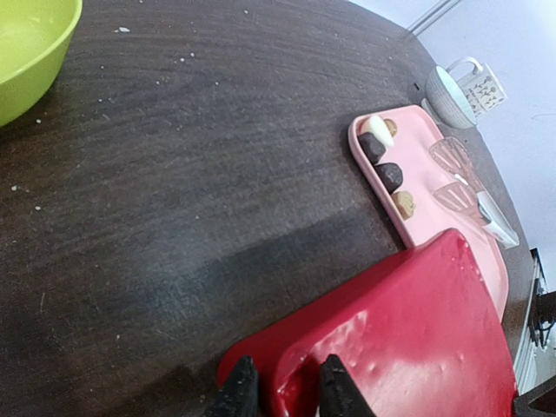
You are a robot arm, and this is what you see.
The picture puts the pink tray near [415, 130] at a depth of 34.5 cm.
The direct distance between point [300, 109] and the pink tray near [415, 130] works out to 19.3 cm.
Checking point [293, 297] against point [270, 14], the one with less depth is point [293, 297].
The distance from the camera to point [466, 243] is 18.8 cm.
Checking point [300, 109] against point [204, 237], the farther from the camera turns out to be point [300, 109].
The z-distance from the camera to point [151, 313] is 12.4 cm.
